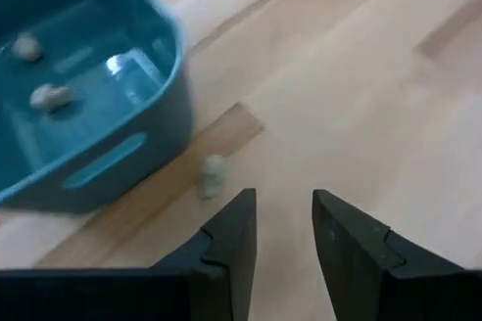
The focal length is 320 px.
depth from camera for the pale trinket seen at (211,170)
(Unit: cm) 15.8
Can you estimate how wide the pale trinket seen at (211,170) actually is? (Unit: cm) 1.2
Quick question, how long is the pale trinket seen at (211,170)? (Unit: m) 0.022
